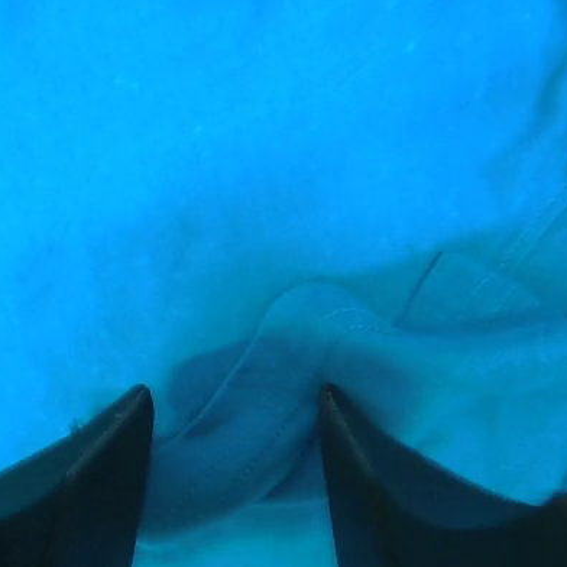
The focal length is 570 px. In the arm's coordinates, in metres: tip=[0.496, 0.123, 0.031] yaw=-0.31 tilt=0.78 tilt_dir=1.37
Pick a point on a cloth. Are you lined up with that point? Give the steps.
Cloth: at (233, 194)
Going straight down, the gripper lands at: (236, 392)
Error right in the picture ≈ -0.001 m
Error up in the picture ≈ 0.054 m
Picture right, in the arm's axes = (cos(yaw), sin(yaw)) = (cos(-0.31), sin(-0.31)) = (0.952, -0.305)
Picture up, in the arm's axes = (-sin(yaw), cos(yaw)) = (0.305, 0.952)
Move = error right * picture right + error up * picture up = -0.001 * (0.952, -0.305) + 0.054 * (0.305, 0.952) = (0.016, 0.052) m
New position = tip + move = (0.496, 0.123) + (0.016, 0.052) = (0.512, 0.175) m
Length of the move = sqrt(0.016^2 + 0.052^2) = 0.054 m
Lined up (within 0.02 m)? 0.054 >= 0.02, so no
